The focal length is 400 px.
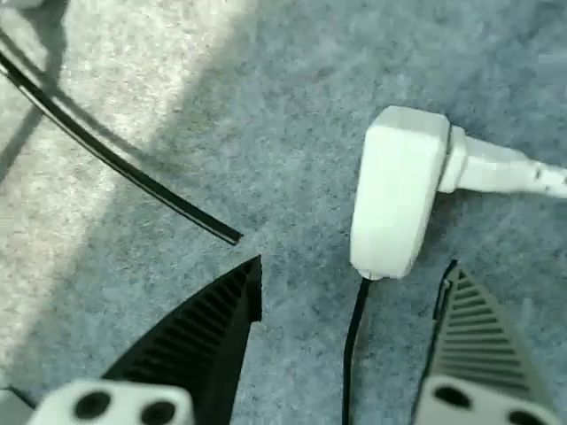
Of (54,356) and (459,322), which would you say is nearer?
(459,322)

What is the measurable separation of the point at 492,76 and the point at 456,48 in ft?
0.050

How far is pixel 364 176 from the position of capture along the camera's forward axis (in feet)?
0.389

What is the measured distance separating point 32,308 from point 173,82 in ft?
0.378

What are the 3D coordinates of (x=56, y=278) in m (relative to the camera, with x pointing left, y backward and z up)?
(0.092, -0.163, -0.026)

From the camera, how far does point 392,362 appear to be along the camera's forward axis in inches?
7.10

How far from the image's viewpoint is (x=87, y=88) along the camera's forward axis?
0.131 meters

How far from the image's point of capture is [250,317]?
120 millimetres

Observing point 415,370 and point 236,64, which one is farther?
point 415,370

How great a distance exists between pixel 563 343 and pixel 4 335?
246mm

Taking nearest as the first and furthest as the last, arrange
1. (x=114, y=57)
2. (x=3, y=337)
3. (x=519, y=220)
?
(x=114, y=57), (x=519, y=220), (x=3, y=337)

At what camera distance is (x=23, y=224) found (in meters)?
0.152

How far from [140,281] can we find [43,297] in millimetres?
42

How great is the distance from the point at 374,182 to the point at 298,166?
3.2 centimetres

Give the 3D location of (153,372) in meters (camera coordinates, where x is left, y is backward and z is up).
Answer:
(0.027, -0.082, -0.032)

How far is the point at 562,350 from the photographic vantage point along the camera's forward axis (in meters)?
0.178

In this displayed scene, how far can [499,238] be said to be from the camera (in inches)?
6.02

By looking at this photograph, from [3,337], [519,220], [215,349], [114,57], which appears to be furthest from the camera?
[3,337]

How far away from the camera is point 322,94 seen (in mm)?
131

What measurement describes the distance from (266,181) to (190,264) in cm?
4.7

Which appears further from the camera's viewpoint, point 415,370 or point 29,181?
point 415,370

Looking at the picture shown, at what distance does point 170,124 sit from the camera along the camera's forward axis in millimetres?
136

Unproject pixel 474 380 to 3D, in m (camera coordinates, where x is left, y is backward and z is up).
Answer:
(-0.037, -0.078, -0.032)
